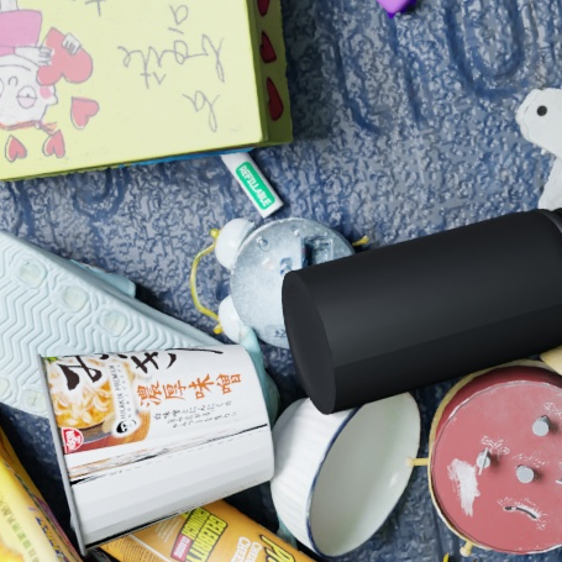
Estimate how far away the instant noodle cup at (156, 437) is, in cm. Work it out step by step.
Edge pixels: (57, 458), (268, 411)
Real span ≈ 13.1 cm
Span in pixels = √((268 − 57)² + (458 − 411)²) = 216 px
Focal length ≈ 1130 px
Distance from the camera = focal length × real span ÷ span in pixels = 1130 × 13.1 ÷ 216 = 68.5 cm
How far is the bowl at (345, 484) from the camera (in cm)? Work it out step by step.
Edge pixels: (343, 411), (343, 554)
Real span ≈ 9.3 cm
Span in pixels = 554 − 411 = 143 px
Distance from the camera = focal length × real span ÷ span in pixels = 1130 × 9.3 ÷ 143 = 73.5 cm
